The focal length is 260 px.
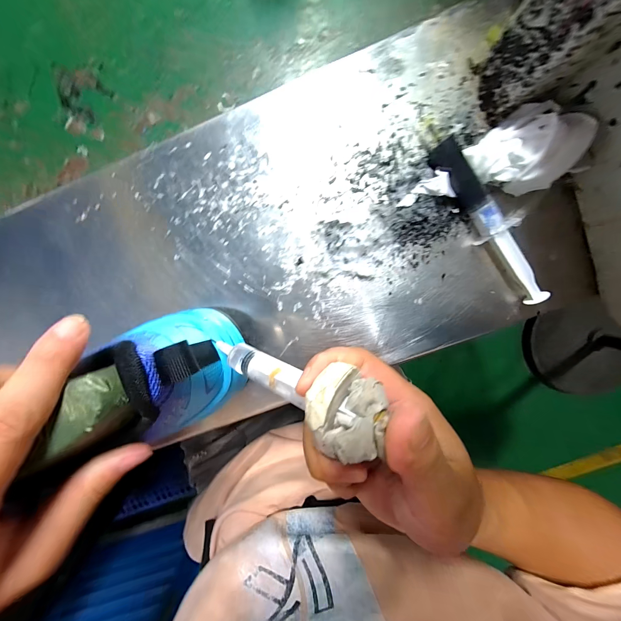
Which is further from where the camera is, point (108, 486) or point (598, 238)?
point (598, 238)

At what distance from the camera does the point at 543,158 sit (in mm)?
168

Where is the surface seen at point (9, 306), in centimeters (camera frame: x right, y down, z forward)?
(-25.7, -0.4, 22.5)

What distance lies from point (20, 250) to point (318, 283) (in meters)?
0.253

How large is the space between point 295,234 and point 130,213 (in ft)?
0.446

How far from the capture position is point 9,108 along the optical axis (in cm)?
23.3

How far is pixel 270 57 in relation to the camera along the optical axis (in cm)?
22.0

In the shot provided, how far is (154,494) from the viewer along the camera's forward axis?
40.28 inches

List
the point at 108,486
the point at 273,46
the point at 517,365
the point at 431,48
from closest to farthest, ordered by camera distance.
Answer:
the point at 108,486 < the point at 431,48 < the point at 273,46 < the point at 517,365

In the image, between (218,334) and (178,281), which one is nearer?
(218,334)

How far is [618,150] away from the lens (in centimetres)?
16.1

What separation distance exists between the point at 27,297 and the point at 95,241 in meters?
0.080

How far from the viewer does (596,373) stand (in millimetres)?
772

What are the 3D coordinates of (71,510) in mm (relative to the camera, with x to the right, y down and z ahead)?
(-112, 94, 124)

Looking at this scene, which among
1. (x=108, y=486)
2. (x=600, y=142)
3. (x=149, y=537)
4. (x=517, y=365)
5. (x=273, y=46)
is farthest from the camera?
(x=149, y=537)

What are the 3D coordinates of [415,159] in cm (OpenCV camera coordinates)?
(8.0, -11.5, 20.1)

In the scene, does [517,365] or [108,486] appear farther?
[517,365]

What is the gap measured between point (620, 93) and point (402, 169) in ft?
0.392

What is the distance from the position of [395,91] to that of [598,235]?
0.593 ft

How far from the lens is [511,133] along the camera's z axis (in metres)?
0.179

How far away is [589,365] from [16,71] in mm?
1282

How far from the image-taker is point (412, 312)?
0.711ft

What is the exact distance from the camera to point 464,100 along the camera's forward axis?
0.193 meters
